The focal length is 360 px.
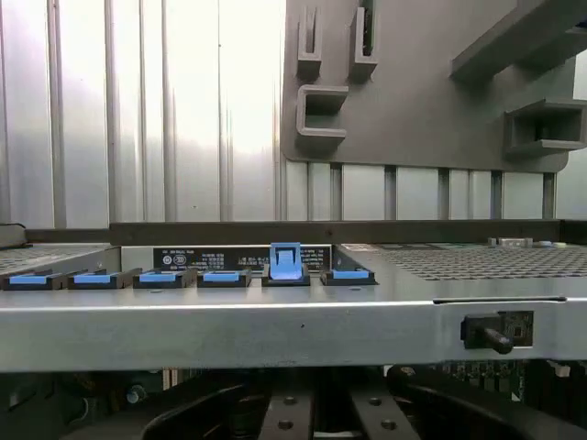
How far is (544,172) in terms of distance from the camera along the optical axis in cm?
26.2

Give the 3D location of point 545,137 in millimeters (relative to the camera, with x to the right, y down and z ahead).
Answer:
(171, -59, 242)

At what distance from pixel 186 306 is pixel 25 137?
0.238 m

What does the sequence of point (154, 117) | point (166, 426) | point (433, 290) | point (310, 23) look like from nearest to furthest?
1. point (166, 426)
2. point (433, 290)
3. point (310, 23)
4. point (154, 117)

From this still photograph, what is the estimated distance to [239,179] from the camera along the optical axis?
25.8cm

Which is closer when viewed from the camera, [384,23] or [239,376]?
[239,376]

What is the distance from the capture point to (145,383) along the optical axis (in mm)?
241

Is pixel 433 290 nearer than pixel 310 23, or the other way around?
pixel 433 290

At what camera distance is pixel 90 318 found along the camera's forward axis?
0.091 metres

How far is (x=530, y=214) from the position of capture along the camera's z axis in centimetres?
26.5

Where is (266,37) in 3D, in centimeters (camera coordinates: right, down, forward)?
(-1.9, -13.4, 25.6)

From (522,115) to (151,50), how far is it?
25.9 cm

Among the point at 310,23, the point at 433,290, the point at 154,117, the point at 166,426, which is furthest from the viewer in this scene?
the point at 154,117

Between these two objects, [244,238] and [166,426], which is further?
[244,238]

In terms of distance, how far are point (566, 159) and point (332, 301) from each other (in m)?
0.260

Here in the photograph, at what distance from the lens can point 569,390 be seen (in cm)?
24.5

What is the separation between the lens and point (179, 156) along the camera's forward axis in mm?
255

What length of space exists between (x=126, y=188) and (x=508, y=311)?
24.0cm

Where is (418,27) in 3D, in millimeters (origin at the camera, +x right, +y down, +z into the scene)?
(89, -139, 252)

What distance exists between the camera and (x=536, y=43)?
0.192 m

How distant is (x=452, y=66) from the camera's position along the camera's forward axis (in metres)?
0.253

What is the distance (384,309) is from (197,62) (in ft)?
0.753

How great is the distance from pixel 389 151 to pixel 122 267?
20.1 cm
